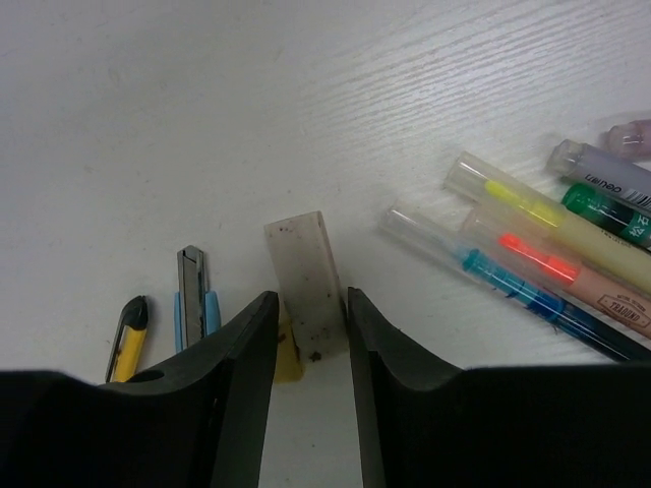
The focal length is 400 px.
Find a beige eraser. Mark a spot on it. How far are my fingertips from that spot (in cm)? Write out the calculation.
Where the fingertips would meet: at (313, 298), depth ~ 14.9 cm
Beige eraser: at (297, 239), depth ~ 14.8 cm
Forward = object depth - fingertip depth = 14.8 - 14.9 = -0.1 cm
Right of the fingertips ~ -0.6 cm
Down from the fingertips ~ -2.2 cm
Distance = sqrt(forward**2 + right**2 + down**2) = sqrt((-0.1)**2 + (-0.6)**2 + (-2.2)**2) = 2.3 cm
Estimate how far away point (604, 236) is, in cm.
12.8
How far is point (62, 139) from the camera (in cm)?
16.3
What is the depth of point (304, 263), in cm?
14.6
